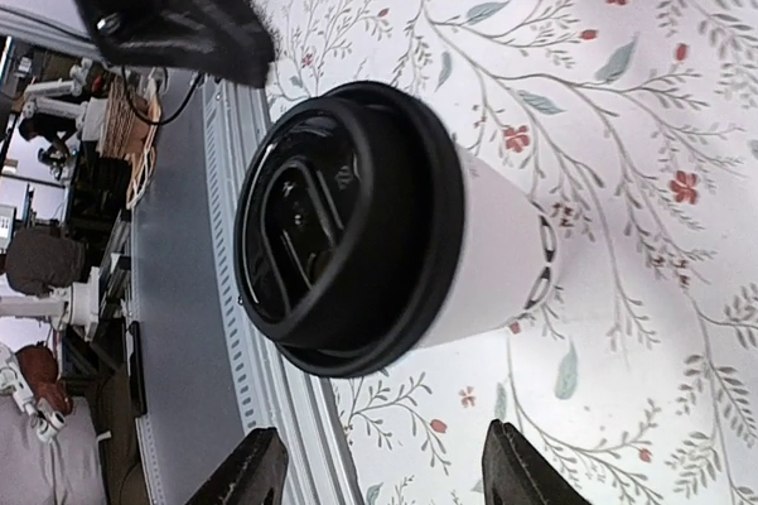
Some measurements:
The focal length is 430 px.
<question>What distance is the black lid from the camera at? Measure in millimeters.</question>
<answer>99</answer>
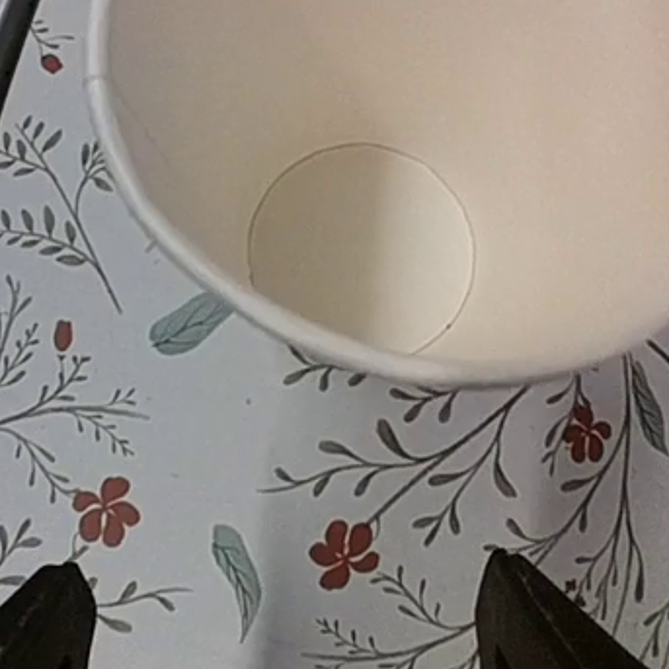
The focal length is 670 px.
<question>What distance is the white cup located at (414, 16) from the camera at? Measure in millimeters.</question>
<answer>126</answer>
